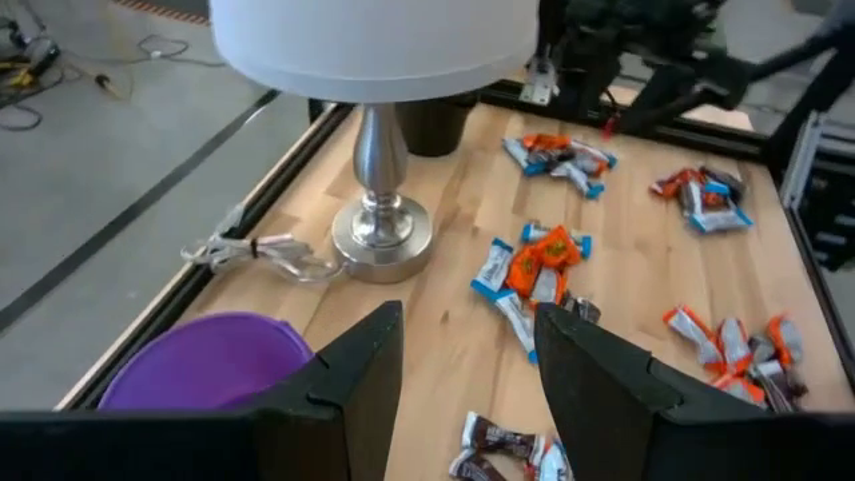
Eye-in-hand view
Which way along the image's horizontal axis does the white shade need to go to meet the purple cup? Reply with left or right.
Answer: left
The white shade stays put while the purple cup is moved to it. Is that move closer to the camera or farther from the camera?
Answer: closer
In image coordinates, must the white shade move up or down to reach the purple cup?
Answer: down
